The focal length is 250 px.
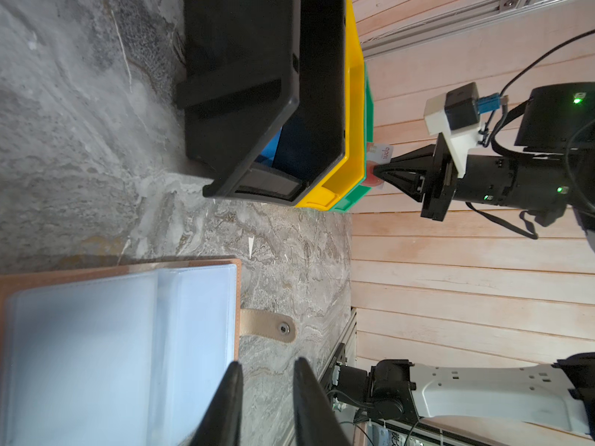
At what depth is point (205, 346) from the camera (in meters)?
0.157

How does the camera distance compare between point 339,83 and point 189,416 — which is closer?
point 189,416

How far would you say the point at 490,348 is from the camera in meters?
0.714

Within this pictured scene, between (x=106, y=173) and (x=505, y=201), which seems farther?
(x=505, y=201)

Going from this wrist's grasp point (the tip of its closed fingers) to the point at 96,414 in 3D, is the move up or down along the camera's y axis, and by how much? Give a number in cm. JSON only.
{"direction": "down", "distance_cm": 2.5}

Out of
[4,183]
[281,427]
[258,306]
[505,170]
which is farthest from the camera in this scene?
[505,170]

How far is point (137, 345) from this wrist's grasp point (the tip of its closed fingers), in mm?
67

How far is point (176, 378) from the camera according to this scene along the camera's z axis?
0.136m

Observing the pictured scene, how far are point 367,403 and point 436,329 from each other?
0.388 metres

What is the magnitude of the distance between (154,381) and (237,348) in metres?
0.084

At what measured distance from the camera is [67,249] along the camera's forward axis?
95mm

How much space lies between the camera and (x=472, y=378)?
0.434m

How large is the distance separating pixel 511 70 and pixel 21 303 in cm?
94.0

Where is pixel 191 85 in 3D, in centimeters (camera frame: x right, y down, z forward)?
(-6.2, -7.4, 13.9)

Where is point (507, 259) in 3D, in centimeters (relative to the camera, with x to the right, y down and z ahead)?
(52.0, 8.8, 69.6)

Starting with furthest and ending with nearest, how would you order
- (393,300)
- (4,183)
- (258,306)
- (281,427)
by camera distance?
(393,300)
(281,427)
(258,306)
(4,183)

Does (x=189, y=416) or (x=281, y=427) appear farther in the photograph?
(x=281, y=427)

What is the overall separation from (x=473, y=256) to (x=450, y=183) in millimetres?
490

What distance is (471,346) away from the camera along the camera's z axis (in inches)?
28.65

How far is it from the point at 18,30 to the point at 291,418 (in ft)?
1.322

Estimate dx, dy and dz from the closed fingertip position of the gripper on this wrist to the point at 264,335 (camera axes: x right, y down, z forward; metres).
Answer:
(-0.017, 0.036, 0.117)

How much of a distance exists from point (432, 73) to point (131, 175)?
84.4 centimetres

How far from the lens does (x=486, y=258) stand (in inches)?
27.97

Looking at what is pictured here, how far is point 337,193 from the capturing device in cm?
34.4

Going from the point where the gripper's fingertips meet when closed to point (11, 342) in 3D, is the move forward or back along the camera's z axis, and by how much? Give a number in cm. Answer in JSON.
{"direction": "back", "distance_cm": 2.1}

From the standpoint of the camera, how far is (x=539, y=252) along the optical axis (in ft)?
2.218

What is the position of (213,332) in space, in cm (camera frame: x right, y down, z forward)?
(-5.8, 7.1, 16.5)
